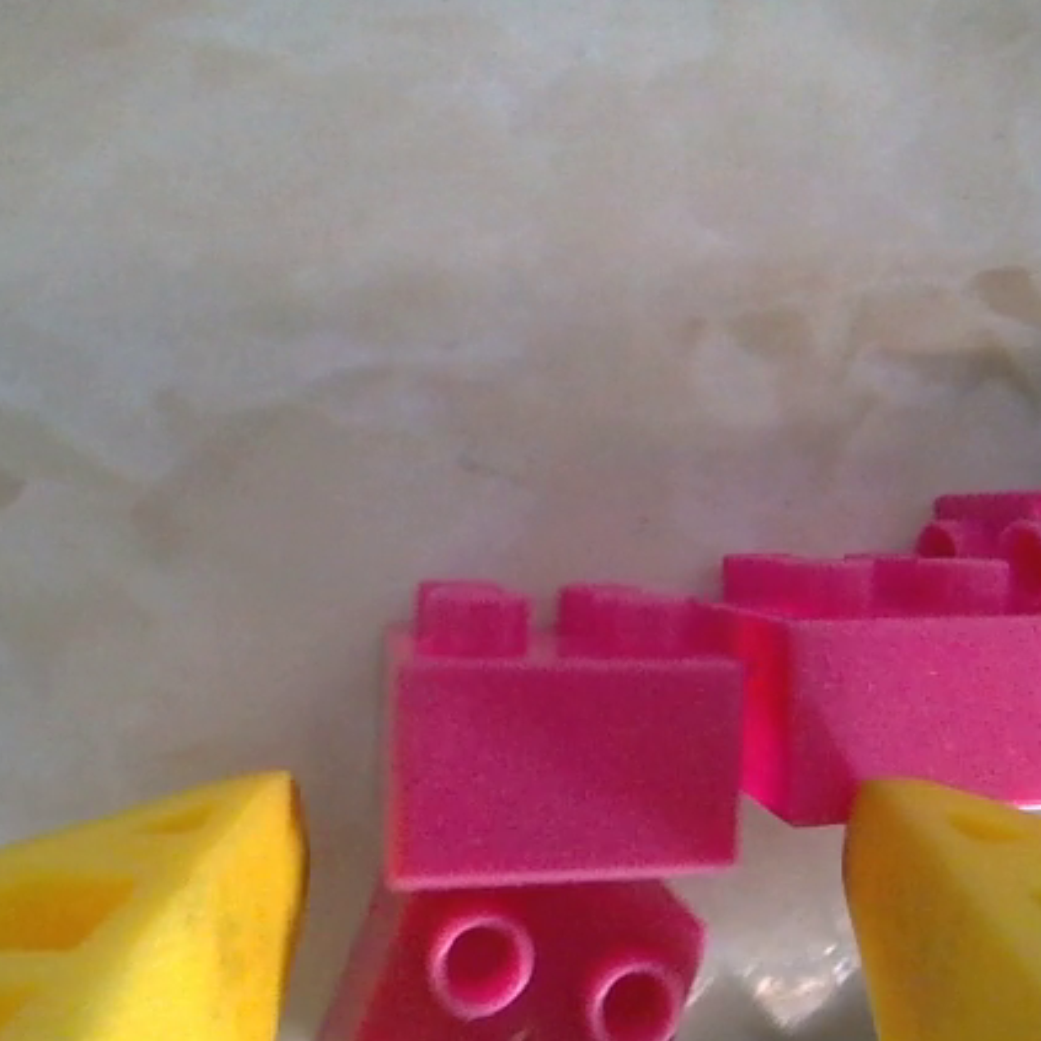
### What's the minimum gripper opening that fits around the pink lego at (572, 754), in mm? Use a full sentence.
Measured across, the pink lego at (572, 754) comes to 30 mm.

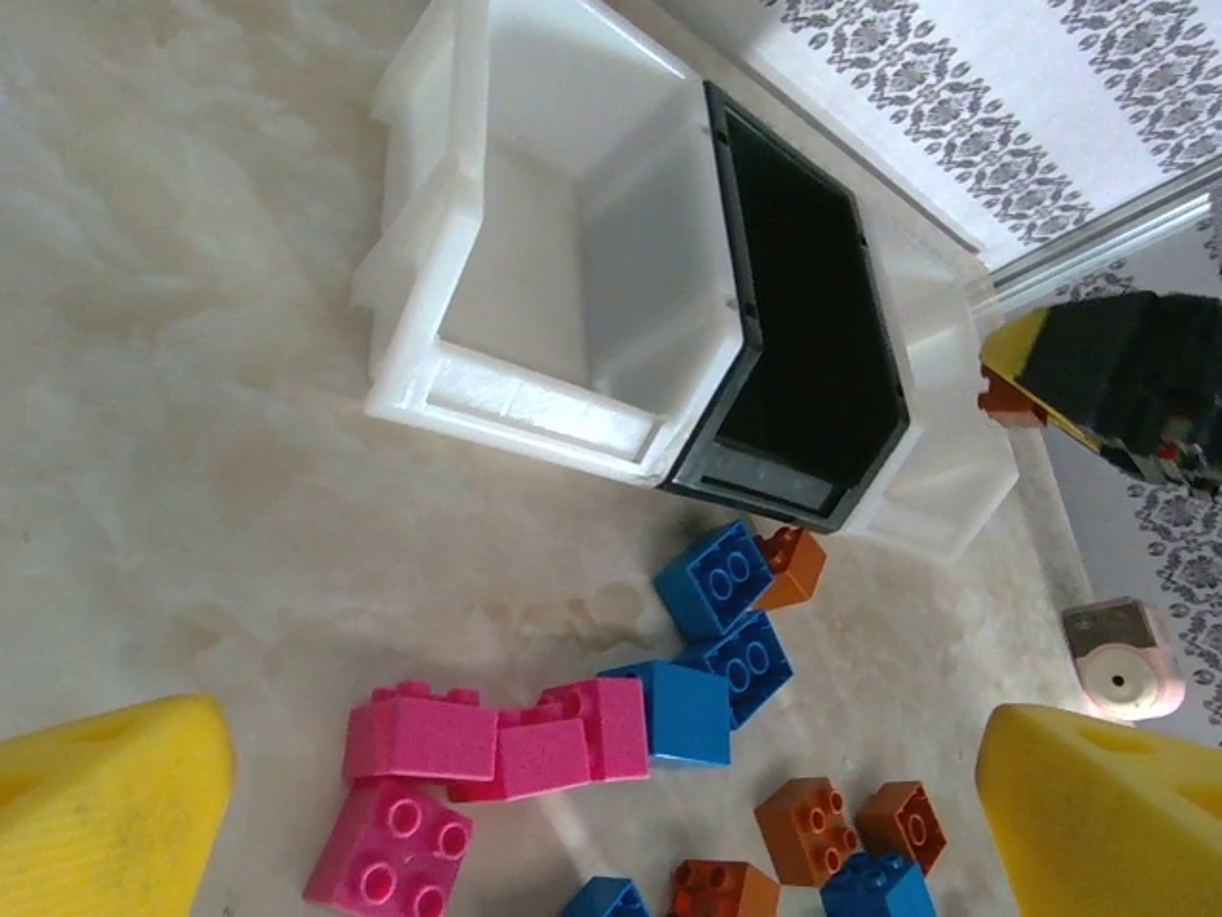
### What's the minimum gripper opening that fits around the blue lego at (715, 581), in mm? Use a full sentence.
Measured across, the blue lego at (715, 581) comes to 35 mm.

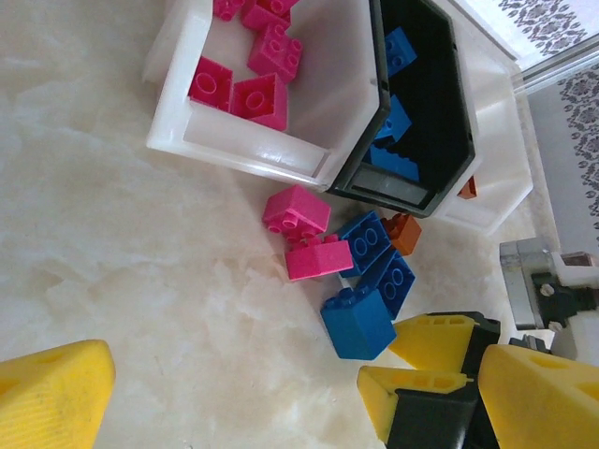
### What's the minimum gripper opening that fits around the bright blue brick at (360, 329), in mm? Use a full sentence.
Measured across, the bright blue brick at (360, 329) comes to 43 mm.

